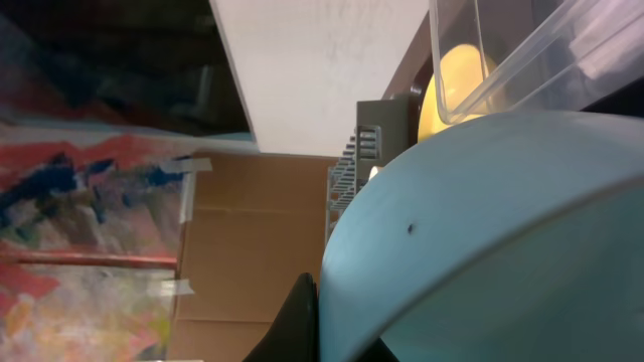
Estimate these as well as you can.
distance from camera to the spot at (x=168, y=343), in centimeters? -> 107.9 cm
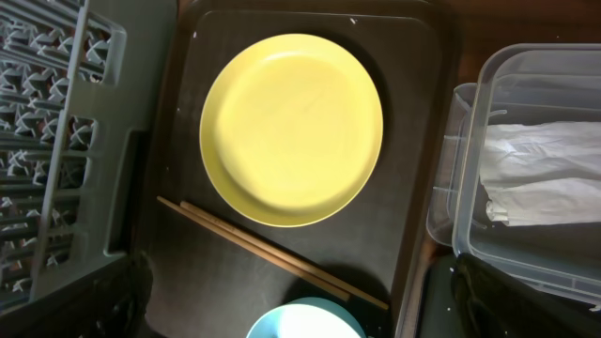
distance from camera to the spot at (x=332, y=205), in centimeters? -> 28.7 cm
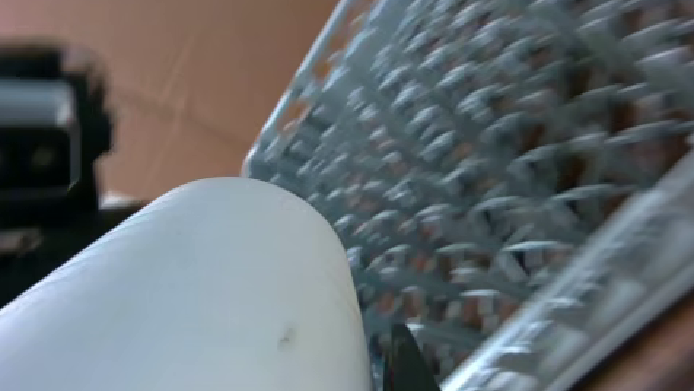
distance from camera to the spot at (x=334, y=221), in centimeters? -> 58.6 cm
